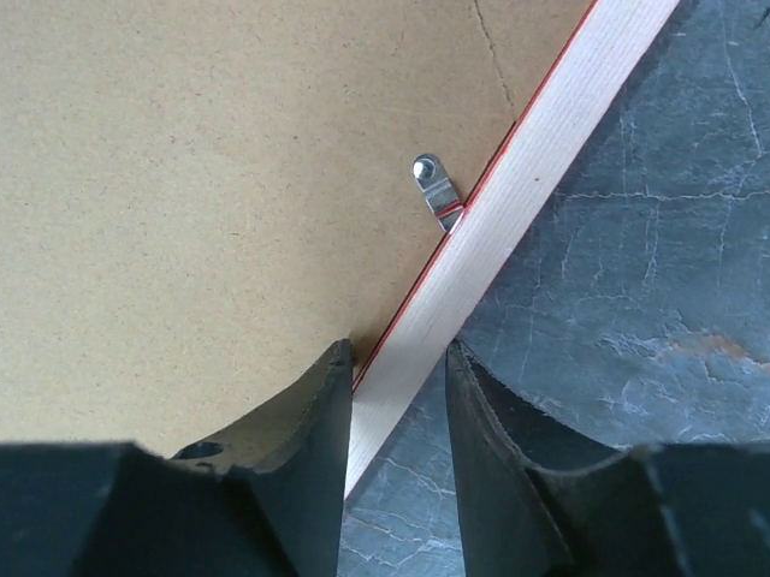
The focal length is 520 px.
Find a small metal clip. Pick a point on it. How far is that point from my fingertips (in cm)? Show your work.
Where the fingertips would meet: at (400, 350), depth ~ 14.9 cm
Small metal clip: at (430, 173), depth ~ 14.6 cm
Ahead = object depth - fingertip depth = 14.6 - 14.9 = -0.3 cm
Right of the fingertips ~ 0.8 cm
Down from the fingertips ~ -5.0 cm
Total distance = sqrt(ahead**2 + right**2 + down**2) = sqrt((-0.3)**2 + 0.8**2 + (-5.0)**2) = 5.1 cm
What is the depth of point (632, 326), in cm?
15.5
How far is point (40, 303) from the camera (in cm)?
17.0
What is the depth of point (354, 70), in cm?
14.1
